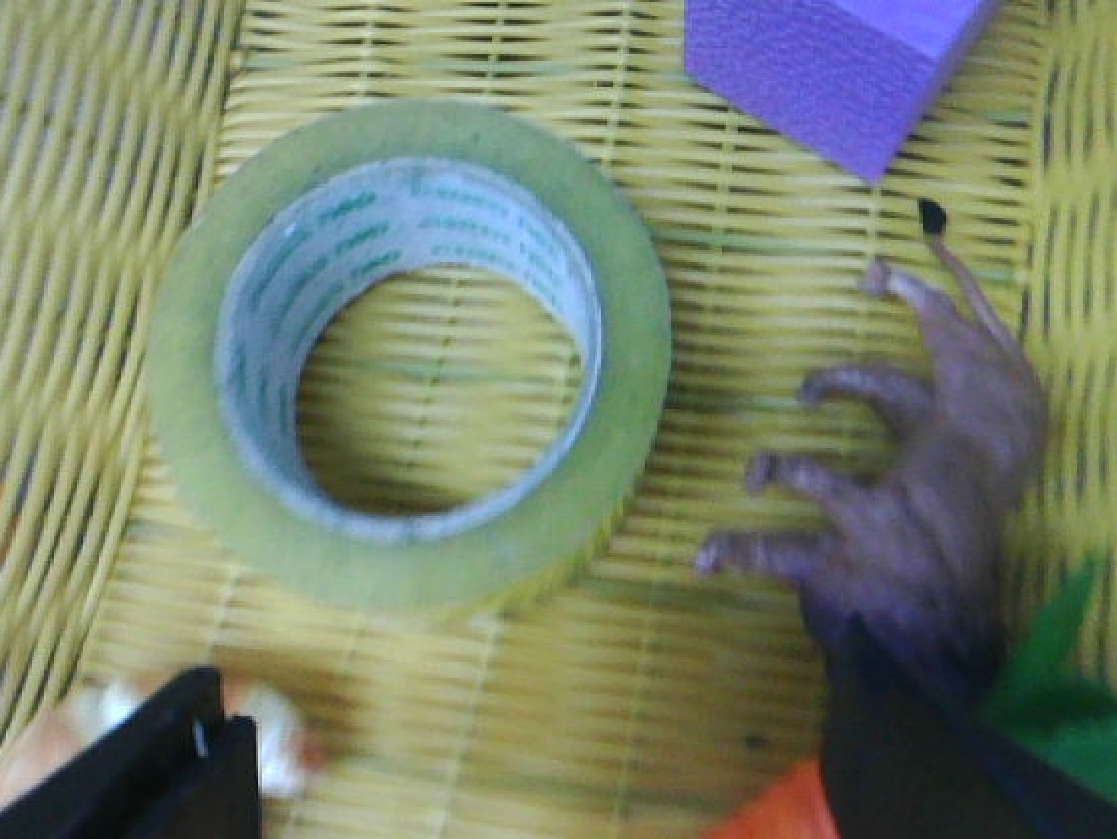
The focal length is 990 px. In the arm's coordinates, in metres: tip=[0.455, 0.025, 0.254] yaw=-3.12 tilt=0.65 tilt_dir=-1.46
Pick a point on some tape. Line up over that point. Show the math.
Tape: pixel (640, 386)
Where the gripper would land: (571, 746)
Error right in the picture: about 0.018 m
Error up in the picture: about 0.070 m
Picture right, in the arm's axes = (cos(yaw), sin(yaw)) = (cos(-3.12), sin(-3.12)) = (-1.000, -0.022)
Picture up, in the arm's axes = (-sin(yaw), cos(yaw)) = (0.022, -1.000)
Move = error right * picture right + error up * picture up = 0.018 * (-1.000, -0.022) + 0.070 * (0.022, -1.000) = (-0.016, -0.070) m
Target = tip + move = (0.455, 0.025) + (-0.016, -0.070) = (0.439, -0.045) m
Distance to move = sqrt((-0.016)^2 + (-0.070)^2) = 0.072 m
Lined up before the move (within 0.02 m)? 0.072 >= 0.02, so no
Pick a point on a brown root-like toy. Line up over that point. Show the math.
Brown root-like toy: pixel (924, 485)
Where the gripper would land: (571, 746)
Error right in the picture: about 0.078 m
Error up in the picture: about 0.052 m
Picture right, in the arm's axes = (cos(yaw), sin(yaw)) = (cos(-3.12), sin(-3.12)) = (-1.000, -0.022)
Picture up, in the arm's axes = (-sin(yaw), cos(yaw)) = (0.022, -1.000)
Move = error right * picture right + error up * picture up = 0.078 * (-1.000, -0.022) + 0.052 * (0.022, -1.000) = (-0.077, -0.054) m
Target = tip + move = (0.455, 0.025) + (-0.077, -0.054) = (0.378, -0.029) m
Distance to move = sqrt((-0.077)^2 + (-0.054)^2) = 0.094 m
Lined up before the move (within 0.02 m)? 0.094 >= 0.02, so no
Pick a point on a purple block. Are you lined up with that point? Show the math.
Purple block: pixel (835, 61)
Where the gripper would land: (571, 746)
Error right in the picture: about 0.064 m
Error up in the picture: about 0.145 m
Picture right, in the arm's axes = (cos(yaw), sin(yaw)) = (cos(-3.12), sin(-3.12)) = (-1.000, -0.022)
Picture up, in the arm's axes = (-sin(yaw), cos(yaw)) = (0.022, -1.000)
Move = error right * picture right + error up * picture up = 0.064 * (-1.000, -0.022) + 0.145 * (0.022, -1.000) = (-0.061, -0.146) m
Target = tip + move = (0.455, 0.025) + (-0.061, -0.146) = (0.394, -0.121) m
Distance to move = sqrt((-0.061)^2 + (-0.146)^2) = 0.158 m
Lined up (within 0.02 m)? 0.158 >= 0.02, so no
